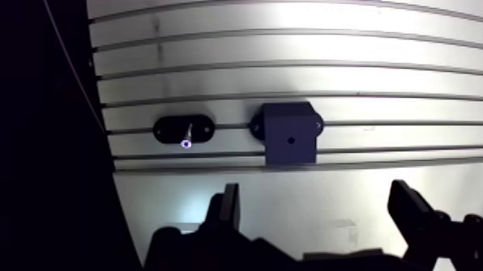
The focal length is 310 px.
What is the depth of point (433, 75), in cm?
46.1
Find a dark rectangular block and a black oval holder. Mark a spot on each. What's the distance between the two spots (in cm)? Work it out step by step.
Dark rectangular block: pixel (289, 120), depth ≈ 42.7 cm
Black oval holder: pixel (166, 128), depth ≈ 49.1 cm
Offset across the image ≈ 19.3 cm
Depth offset = 49.1 - 42.7 = 6.4 cm
Total distance = √(offset across the image² + depth offset²) = √(19.3² + 6.4²) = 20.3 cm
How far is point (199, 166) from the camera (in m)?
0.535
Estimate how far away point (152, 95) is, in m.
0.481
